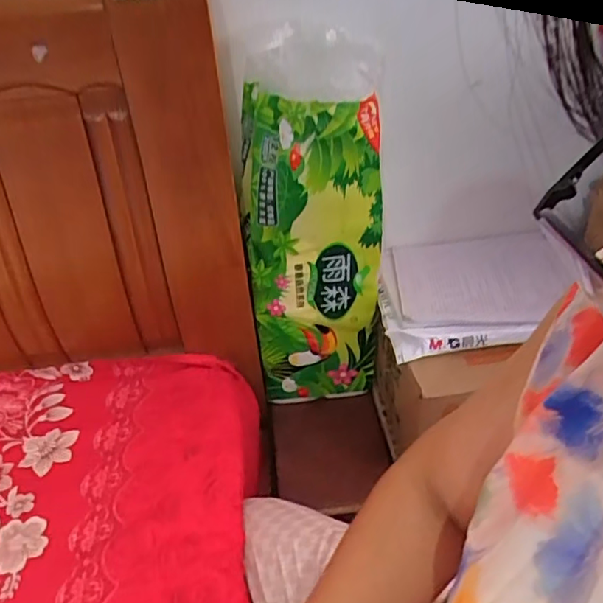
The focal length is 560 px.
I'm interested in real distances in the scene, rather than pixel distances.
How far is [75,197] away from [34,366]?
0.29 metres

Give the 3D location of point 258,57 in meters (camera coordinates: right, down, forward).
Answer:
(-0.054, -0.306, 0.700)

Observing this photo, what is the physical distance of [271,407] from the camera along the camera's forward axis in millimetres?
1025

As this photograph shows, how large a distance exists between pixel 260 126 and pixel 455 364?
418 mm

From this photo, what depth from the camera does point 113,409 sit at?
0.84 meters

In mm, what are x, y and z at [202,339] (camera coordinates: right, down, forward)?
(-160, 61, 901)

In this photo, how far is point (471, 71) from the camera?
767mm

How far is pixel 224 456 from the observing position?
0.77m

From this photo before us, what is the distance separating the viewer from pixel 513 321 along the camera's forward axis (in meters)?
0.78

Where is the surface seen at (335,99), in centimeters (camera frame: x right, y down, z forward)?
(3.9, -23.6, 65.1)

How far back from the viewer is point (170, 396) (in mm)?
858

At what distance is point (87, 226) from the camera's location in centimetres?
80.1

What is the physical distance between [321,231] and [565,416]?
539 millimetres

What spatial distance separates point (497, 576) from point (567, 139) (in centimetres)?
81.6

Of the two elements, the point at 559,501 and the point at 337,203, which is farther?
the point at 337,203

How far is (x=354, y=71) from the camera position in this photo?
2.139 ft

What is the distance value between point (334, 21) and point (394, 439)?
2.106 ft

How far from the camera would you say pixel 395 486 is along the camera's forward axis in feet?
1.49

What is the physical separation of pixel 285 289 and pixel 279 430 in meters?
0.27

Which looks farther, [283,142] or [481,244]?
[481,244]

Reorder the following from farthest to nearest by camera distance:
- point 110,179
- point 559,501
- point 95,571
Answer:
point 110,179, point 95,571, point 559,501

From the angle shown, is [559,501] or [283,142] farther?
[283,142]

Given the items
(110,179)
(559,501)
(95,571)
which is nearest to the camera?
(559,501)
